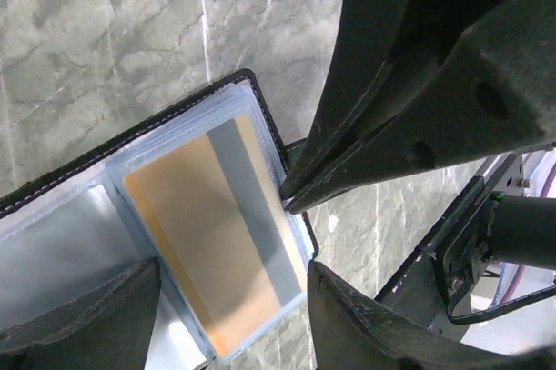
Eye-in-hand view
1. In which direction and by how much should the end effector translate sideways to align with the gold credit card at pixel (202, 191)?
Left by 1.1 centimeters
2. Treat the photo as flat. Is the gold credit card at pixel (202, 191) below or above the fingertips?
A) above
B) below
A
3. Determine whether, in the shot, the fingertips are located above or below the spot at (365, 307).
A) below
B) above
B
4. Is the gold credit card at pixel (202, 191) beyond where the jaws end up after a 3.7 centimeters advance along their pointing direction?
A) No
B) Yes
A
